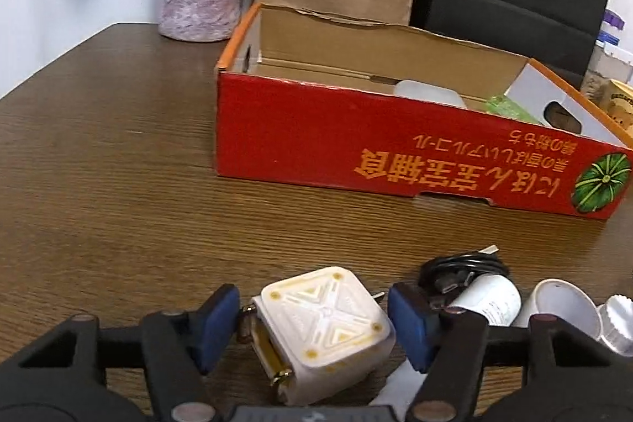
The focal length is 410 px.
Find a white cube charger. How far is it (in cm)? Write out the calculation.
Position in the image: (323, 314)
Edge pixels: (259, 359), (377, 303)
Size in pixels = sqrt((377 - 259)^2 + (359 - 303)^2) = 131 px
True size: about 4.7 cm
Distance = focal length * true size / size in pixels = 410 * 4.7 / 131 = 14.7 cm
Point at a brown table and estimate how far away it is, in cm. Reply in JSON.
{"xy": [96, 209], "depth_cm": 21.3}
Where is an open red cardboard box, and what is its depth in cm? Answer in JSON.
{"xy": [428, 165], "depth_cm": 25.3}
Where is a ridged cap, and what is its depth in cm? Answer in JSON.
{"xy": [623, 322], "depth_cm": 16.7}
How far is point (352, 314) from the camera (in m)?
0.140
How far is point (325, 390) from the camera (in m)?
0.133
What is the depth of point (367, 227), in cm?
24.0
